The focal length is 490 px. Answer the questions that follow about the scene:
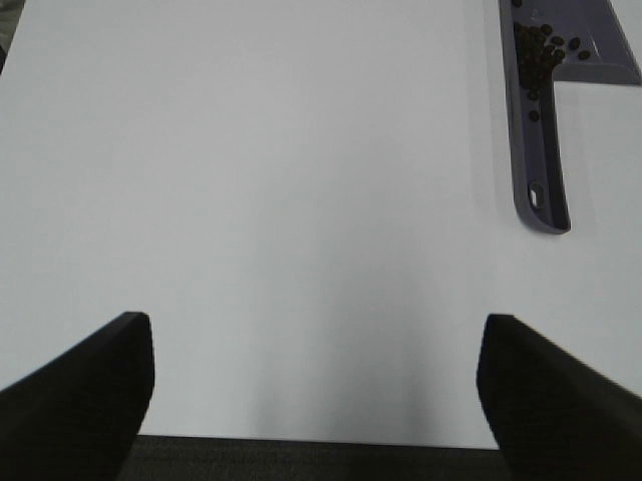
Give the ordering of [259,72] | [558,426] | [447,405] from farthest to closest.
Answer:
[259,72] → [447,405] → [558,426]

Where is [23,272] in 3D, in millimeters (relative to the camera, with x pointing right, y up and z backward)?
(-202, -37, -342)

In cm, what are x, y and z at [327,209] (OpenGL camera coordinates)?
(0.6, 0.6, -36.1)

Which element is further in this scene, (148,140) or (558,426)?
(148,140)

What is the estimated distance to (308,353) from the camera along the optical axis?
327mm

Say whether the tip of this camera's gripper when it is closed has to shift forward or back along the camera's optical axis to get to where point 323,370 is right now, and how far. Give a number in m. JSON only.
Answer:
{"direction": "forward", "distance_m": 0.202}

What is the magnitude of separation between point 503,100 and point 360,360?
0.759 ft

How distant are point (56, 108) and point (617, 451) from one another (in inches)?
16.33

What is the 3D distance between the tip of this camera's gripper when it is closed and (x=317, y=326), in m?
0.216

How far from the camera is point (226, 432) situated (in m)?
0.309

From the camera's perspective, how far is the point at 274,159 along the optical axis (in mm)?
374

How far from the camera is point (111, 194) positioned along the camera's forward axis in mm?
362

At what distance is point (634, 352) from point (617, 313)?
2.6 centimetres

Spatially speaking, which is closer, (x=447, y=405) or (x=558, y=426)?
(x=558, y=426)

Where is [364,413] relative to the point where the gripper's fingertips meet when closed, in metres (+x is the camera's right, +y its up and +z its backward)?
(0.029, -0.091, -0.193)

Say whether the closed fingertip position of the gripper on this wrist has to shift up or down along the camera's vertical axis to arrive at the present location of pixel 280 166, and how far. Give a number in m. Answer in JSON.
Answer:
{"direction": "up", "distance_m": 0.071}

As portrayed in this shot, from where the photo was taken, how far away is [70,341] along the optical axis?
0.327 m

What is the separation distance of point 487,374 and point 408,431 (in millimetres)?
217

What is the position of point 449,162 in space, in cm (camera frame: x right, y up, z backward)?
(9.9, 4.2, -37.6)

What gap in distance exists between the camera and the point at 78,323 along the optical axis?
331 millimetres

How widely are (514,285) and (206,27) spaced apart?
314 millimetres

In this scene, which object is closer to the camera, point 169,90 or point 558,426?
point 558,426

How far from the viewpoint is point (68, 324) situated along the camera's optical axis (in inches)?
13.02

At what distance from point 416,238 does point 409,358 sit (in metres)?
0.083

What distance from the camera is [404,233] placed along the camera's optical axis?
35.6 centimetres

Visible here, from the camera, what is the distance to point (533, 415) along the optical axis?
0.318 ft

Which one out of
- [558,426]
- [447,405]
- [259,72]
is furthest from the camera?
[259,72]
